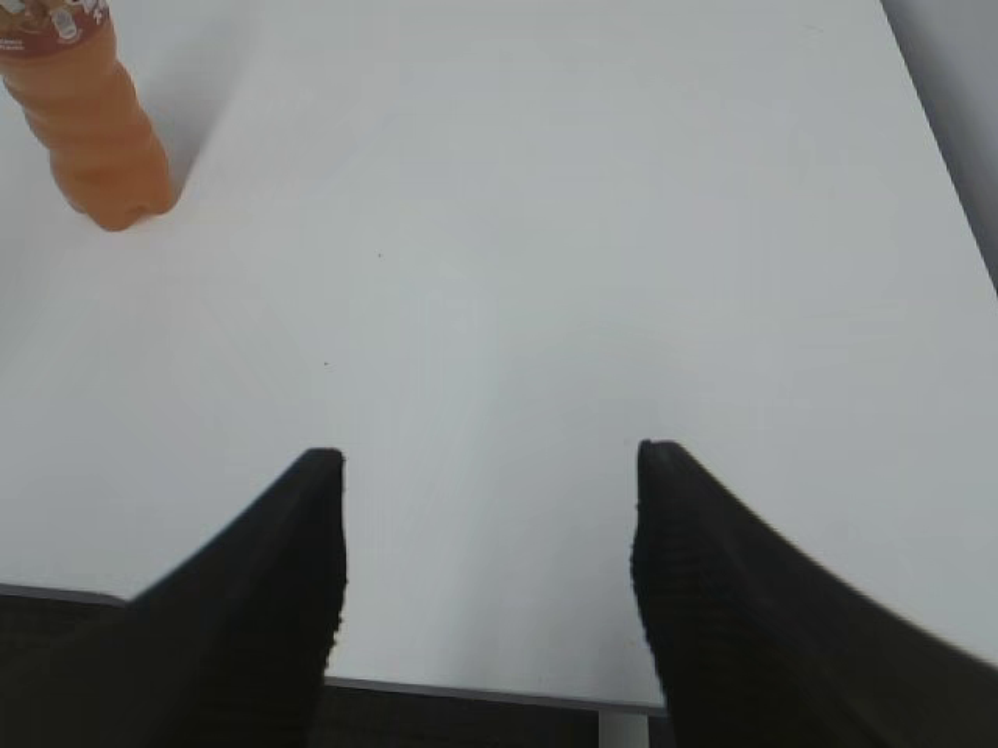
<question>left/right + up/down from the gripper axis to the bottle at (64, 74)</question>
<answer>left: 20.3 cm, then up: 3.8 cm</answer>
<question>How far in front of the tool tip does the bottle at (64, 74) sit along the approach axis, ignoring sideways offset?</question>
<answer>approx. 30.2 cm</answer>
